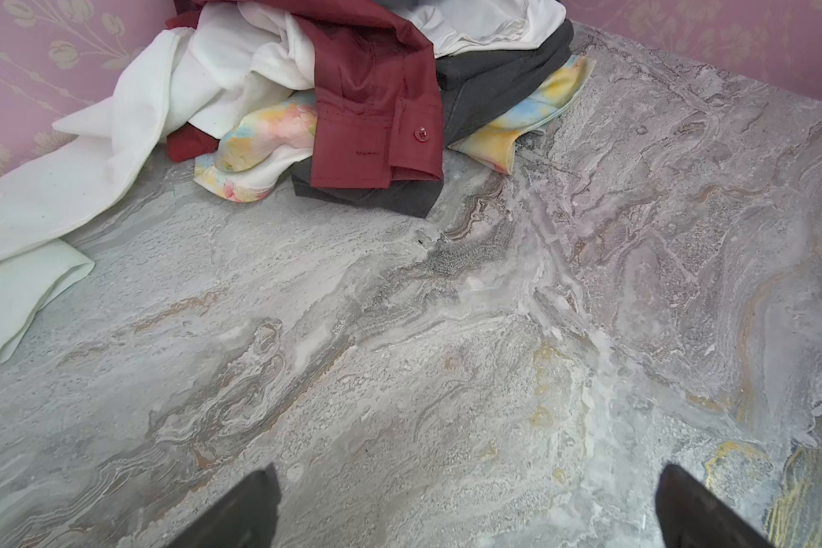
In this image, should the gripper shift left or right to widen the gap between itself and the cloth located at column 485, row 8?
Left

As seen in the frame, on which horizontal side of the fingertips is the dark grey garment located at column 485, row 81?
Right

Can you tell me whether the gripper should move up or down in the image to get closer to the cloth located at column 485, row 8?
Up

